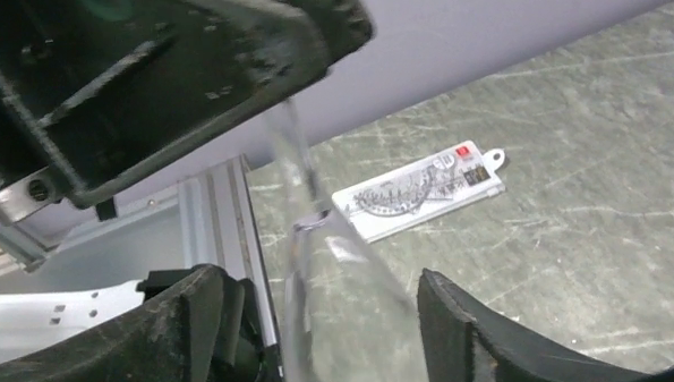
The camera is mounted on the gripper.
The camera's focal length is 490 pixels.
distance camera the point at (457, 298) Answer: 11.0 centimetres
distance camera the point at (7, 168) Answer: 13.1 centimetres
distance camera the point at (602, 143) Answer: 52.0 centimetres
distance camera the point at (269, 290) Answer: 51.6 centimetres
